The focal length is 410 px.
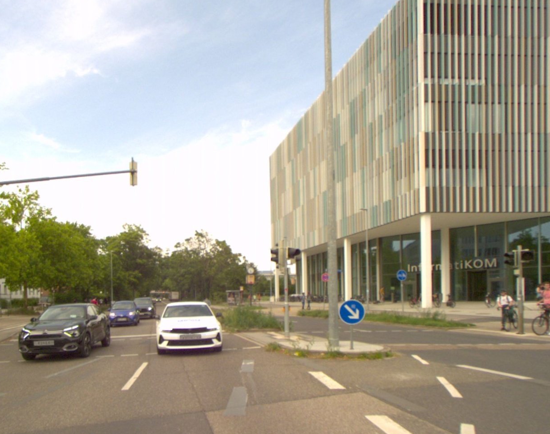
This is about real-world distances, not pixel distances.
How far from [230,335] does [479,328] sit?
10919 mm

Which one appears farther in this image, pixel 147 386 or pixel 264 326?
pixel 264 326

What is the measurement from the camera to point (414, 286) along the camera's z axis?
50.0m

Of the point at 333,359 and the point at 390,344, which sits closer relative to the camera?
the point at 333,359

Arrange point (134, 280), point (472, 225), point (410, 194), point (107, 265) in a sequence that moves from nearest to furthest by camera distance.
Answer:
1. point (410, 194)
2. point (472, 225)
3. point (107, 265)
4. point (134, 280)

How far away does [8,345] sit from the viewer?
1376 cm

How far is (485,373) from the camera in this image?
8.72 meters

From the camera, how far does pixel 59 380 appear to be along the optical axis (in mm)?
7371

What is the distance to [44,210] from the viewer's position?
37.0 metres

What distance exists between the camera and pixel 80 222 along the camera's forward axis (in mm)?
65552

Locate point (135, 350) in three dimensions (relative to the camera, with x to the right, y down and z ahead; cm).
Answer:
(-454, 426, 1219)

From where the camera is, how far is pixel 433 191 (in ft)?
128

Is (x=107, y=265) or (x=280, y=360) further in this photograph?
(x=107, y=265)

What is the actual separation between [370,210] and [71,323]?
129ft

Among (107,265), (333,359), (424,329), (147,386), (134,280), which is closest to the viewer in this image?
(147,386)

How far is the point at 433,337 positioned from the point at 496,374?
765cm

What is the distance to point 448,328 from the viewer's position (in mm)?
18817

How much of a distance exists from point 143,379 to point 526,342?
12754 mm

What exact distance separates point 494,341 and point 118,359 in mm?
12368

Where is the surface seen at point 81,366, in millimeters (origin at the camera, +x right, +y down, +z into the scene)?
(-4929, 3734, 9215)

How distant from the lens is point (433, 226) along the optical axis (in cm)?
4765

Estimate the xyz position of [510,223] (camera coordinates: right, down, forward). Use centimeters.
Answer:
(2349, 133, 4865)

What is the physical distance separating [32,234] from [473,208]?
38.2 metres
